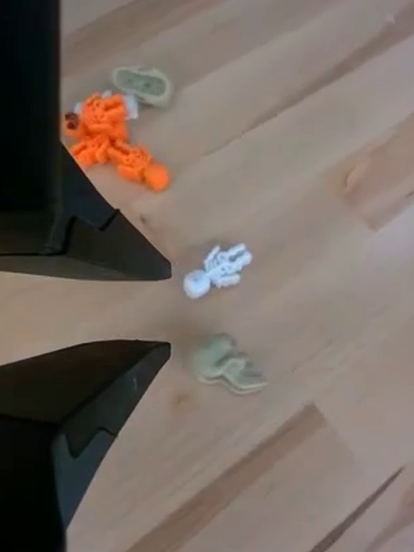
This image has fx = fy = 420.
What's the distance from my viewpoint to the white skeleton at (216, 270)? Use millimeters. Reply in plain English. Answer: Around 196 millimeters.
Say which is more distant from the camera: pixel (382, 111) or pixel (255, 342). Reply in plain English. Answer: Pixel (382, 111), it's more distant.
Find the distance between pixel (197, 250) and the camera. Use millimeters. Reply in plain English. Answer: Close to 210 millimeters.
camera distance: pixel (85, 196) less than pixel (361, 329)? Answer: yes
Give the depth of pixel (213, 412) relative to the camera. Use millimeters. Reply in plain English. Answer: 184 millimeters.
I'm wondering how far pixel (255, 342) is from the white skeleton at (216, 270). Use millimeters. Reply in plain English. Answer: I'd say 37 millimeters.
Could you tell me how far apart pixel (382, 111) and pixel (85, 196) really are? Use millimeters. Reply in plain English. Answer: They're about 229 millimeters apart.
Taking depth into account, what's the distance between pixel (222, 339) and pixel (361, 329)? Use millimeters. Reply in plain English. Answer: It comes to 68 millimeters.
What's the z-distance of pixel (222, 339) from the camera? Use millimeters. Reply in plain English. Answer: It's roughly 179 millimeters from the lens.
